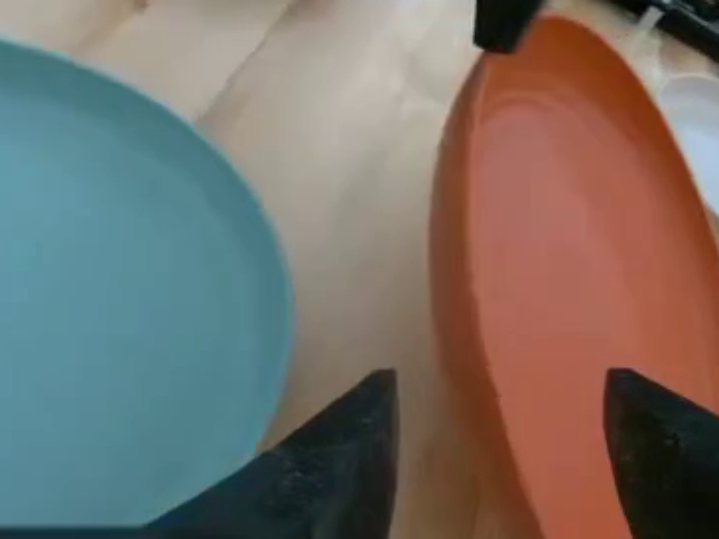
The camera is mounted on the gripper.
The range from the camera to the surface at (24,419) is 17.3 centimetres.
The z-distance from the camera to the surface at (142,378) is 18.8 centimetres.
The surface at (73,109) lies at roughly 23.1 centimetres from the camera.
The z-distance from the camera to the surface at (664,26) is 47.0 centimetres.
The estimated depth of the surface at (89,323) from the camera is 19.3 centimetres.
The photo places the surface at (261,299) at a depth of 21.0 centimetres.
